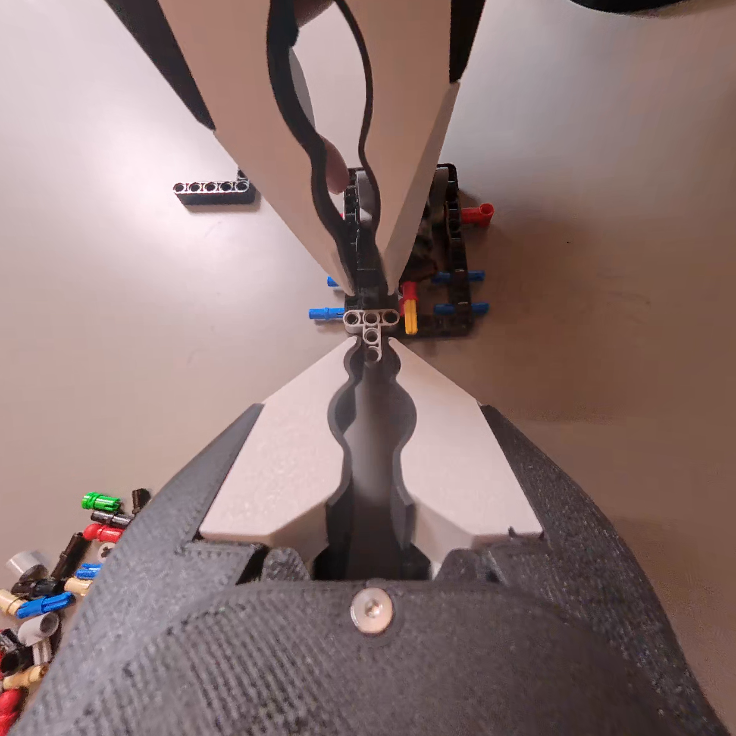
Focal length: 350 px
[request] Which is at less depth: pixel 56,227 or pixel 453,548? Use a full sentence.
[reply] Of pixel 56,227 and pixel 453,548, nearest the camera position is pixel 453,548.
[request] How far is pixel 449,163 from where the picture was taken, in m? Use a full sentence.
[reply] The camera is separated from pixel 449,163 by 0.176 m.
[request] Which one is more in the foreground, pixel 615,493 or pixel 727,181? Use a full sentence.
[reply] Of pixel 615,493 and pixel 727,181, the camera is closer to pixel 615,493.
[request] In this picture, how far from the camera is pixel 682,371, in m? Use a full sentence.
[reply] Relative to the camera, pixel 682,371 sits at a depth of 0.148 m.
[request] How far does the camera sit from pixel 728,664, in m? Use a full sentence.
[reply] The range from the camera to pixel 728,664 is 0.116 m.
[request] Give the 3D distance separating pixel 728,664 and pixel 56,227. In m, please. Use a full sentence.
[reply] The 3D distance between pixel 728,664 and pixel 56,227 comes to 0.343 m.
